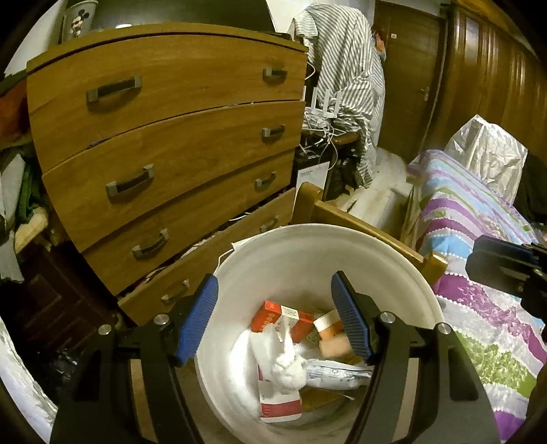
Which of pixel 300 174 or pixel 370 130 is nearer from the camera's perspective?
pixel 300 174

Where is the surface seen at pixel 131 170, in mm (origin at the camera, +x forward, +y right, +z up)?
(328, -280, 106)

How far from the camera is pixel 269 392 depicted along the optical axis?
21.5 cm

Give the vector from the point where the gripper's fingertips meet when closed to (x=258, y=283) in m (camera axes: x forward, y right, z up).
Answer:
(0.133, -0.021, -0.041)

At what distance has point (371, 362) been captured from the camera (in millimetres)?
59

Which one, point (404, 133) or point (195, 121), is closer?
point (195, 121)

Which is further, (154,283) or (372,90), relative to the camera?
(372,90)

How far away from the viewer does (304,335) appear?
12.02 inches

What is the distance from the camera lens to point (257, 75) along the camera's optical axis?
17.80 inches

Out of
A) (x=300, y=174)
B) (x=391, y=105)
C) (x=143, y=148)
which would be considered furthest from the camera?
(x=391, y=105)

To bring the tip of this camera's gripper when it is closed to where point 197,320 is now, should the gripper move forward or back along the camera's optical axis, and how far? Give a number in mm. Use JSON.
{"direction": "back", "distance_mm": 47}

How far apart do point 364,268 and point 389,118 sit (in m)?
2.557

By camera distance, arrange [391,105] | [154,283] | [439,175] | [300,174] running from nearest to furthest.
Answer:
1. [154,283]
2. [439,175]
3. [300,174]
4. [391,105]

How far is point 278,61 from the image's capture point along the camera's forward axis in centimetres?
47.2

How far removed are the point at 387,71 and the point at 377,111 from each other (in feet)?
3.677

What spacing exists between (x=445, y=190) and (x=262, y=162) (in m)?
0.602

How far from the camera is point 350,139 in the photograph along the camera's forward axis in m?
0.986

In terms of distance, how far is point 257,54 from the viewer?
1.337ft

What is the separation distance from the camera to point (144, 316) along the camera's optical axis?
0.509 meters

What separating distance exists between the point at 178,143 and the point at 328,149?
71.5 cm

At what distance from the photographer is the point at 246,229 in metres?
0.752

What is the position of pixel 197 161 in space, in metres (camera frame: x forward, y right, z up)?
(0.454, -0.185, 0.151)

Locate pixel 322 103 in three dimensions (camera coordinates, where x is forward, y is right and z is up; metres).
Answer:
(1.054, 0.270, 0.709)

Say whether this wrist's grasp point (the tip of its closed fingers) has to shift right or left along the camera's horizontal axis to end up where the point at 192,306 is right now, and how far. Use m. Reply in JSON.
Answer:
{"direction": "left", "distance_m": 0.037}

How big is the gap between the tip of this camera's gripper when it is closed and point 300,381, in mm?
161

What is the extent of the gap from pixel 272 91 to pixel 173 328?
0.635 meters

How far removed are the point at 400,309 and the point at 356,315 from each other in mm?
186
